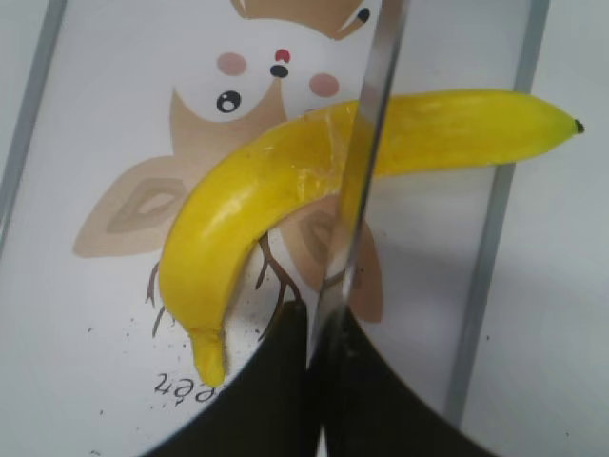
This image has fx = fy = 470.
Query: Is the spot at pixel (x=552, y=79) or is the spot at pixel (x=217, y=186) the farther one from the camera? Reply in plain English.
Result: Of the spot at pixel (x=552, y=79) and the spot at pixel (x=217, y=186), the more distant from the viewpoint is the spot at pixel (x=552, y=79).
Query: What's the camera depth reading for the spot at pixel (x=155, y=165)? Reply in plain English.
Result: The spot at pixel (x=155, y=165) sits 215 mm from the camera.
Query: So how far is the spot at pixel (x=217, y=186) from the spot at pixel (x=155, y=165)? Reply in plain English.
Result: The distance of the spot at pixel (x=217, y=186) from the spot at pixel (x=155, y=165) is about 47 mm.
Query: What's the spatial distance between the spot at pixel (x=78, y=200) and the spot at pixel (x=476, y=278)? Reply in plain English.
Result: The segment joining the spot at pixel (x=78, y=200) and the spot at pixel (x=476, y=278) has a length of 186 mm.
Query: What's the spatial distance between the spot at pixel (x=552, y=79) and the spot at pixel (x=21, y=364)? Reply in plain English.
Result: distance from the spot at pixel (x=552, y=79) to the spot at pixel (x=21, y=364) is roughly 276 mm
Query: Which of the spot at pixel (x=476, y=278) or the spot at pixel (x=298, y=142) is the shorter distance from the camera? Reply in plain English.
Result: When the spot at pixel (x=476, y=278) and the spot at pixel (x=298, y=142) are compared by distance to the camera, the closer is the spot at pixel (x=298, y=142).
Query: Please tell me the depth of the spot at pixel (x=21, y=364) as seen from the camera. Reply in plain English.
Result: The scene depth at the spot at pixel (x=21, y=364) is 211 mm.
